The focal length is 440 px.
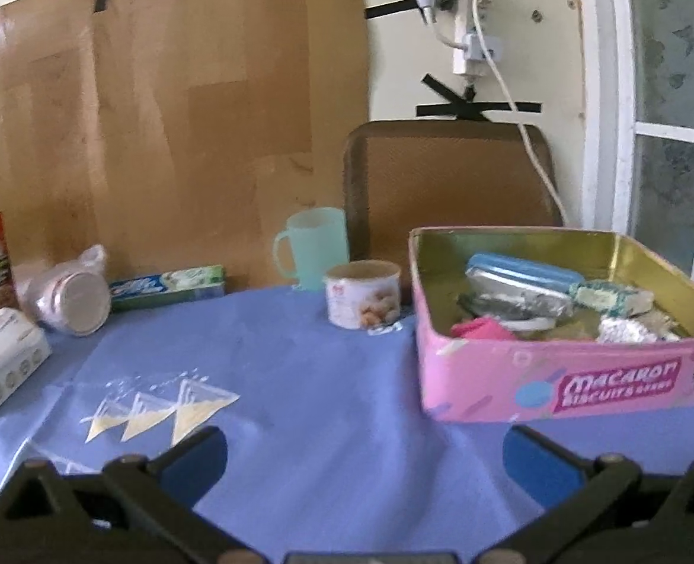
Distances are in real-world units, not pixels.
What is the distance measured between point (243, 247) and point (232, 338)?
23.9 cm

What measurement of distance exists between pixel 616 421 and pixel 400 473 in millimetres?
178

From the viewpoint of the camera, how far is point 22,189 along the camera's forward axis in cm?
56.9

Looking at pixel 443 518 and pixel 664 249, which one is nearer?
pixel 443 518

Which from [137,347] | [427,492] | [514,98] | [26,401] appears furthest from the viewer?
[514,98]

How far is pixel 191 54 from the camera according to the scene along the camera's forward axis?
56.4 centimetres

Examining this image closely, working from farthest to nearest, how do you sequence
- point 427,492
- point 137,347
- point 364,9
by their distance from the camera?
point 364,9 → point 137,347 → point 427,492

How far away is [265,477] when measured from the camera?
26.7cm

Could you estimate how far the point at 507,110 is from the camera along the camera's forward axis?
0.68 m

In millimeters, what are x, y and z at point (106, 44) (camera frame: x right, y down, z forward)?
(-366, -370, 530)

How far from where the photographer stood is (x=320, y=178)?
66.6 cm

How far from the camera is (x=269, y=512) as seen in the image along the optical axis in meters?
0.24

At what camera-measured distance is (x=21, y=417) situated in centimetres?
32.8

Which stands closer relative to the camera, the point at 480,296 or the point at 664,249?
the point at 480,296

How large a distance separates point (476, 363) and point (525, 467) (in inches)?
6.89

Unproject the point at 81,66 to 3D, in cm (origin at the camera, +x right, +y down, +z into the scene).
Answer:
(-40.9, -34.1, 53.1)

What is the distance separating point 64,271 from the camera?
51.4 cm

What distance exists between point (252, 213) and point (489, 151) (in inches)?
15.13

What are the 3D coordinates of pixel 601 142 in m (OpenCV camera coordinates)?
(0.457, -0.268, 0.684)

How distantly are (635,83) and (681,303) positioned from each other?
0.46 metres

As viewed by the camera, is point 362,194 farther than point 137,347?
Yes

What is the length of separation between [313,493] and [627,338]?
0.31 metres

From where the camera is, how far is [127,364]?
425mm
